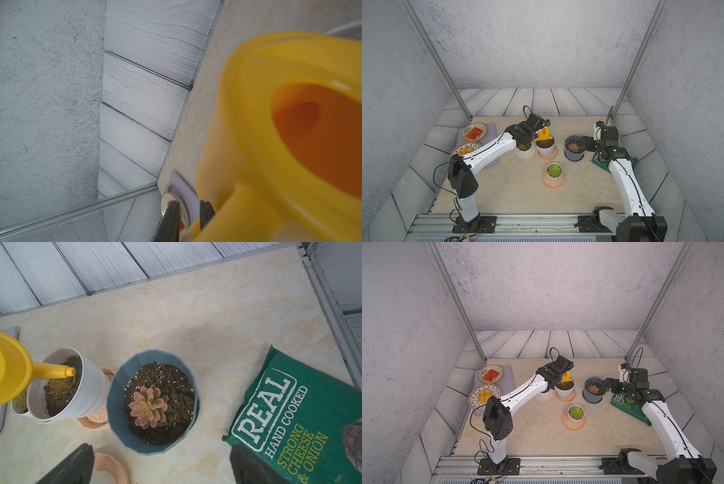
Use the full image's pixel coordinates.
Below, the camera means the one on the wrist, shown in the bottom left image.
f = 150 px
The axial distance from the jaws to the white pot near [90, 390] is 15 cm.
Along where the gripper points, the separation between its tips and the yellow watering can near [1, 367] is 8 cm.
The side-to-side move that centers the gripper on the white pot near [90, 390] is 13 cm left.
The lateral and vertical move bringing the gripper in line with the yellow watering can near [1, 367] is 19 cm left and 1 cm up.
